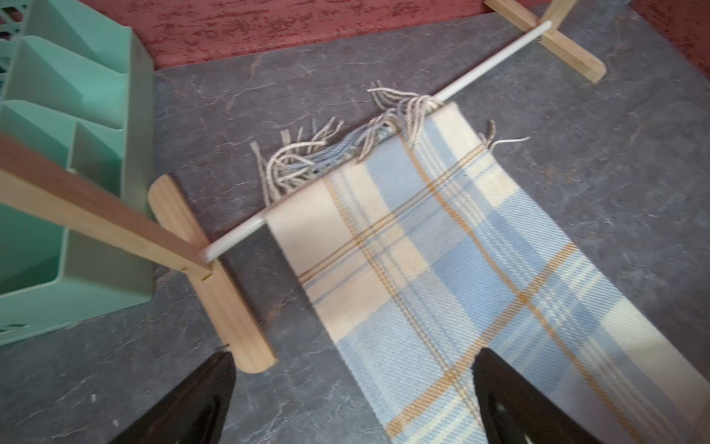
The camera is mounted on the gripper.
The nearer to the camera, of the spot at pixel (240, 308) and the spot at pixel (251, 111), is the spot at pixel (240, 308).
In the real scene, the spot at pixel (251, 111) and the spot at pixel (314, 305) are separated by 250 mm, point to point.
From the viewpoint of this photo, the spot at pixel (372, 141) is 305 mm away.
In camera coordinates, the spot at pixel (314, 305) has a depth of 243 mm.
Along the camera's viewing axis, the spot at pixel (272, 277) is 253 mm out.
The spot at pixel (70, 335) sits 226 mm from the camera.
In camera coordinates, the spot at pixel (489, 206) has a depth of 293 mm.
